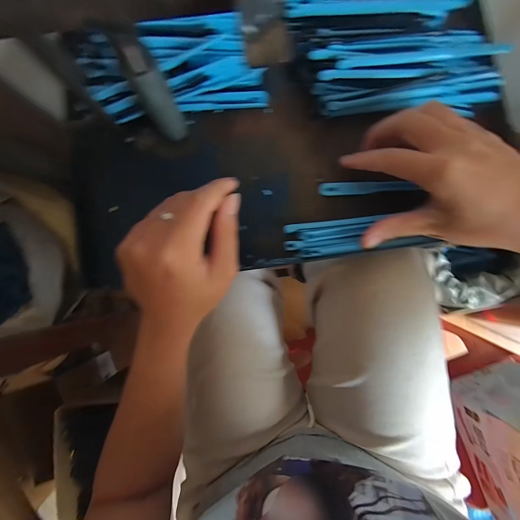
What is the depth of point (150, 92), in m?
0.186
